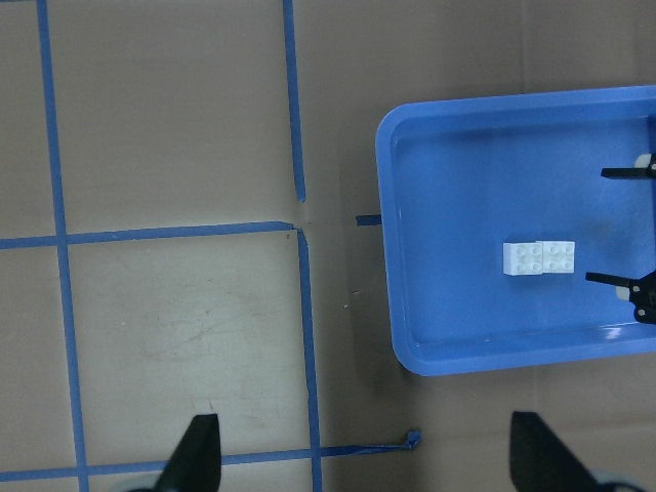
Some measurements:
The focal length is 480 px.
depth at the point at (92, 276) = 48.4 cm
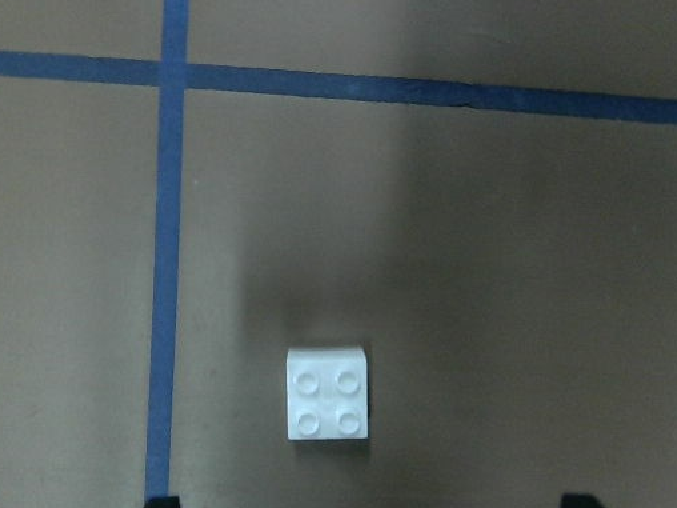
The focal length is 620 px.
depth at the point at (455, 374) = 26.0 cm
